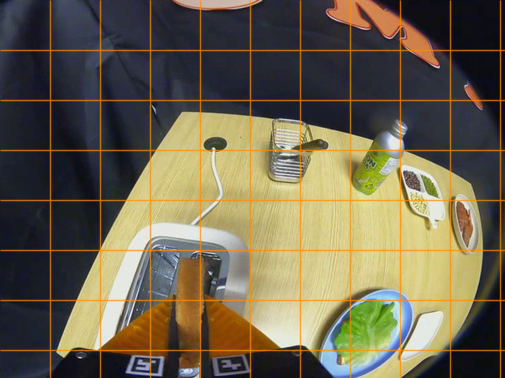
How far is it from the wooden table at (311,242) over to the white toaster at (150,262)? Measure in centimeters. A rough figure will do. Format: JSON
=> {"value_cm": 29}
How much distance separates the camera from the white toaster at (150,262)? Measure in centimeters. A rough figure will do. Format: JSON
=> {"value_cm": 18}
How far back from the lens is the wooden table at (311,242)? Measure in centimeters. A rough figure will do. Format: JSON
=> {"value_cm": 38}
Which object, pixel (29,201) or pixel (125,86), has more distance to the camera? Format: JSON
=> {"value": "pixel (125,86)"}
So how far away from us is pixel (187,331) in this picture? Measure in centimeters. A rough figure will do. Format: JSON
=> {"value_cm": 9}
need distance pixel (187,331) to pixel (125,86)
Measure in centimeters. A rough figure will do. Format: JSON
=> {"value_cm": 86}
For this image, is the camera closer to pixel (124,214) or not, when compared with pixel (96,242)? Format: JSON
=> {"value": true}
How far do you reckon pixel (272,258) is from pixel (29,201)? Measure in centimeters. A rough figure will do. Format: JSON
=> {"value_cm": 71}
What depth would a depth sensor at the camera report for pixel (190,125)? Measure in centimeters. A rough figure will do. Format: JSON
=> {"value_cm": 59}
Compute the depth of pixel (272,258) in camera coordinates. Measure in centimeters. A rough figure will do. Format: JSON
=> {"value_cm": 36}
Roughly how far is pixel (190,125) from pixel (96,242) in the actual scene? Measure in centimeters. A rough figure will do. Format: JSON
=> {"value_cm": 67}
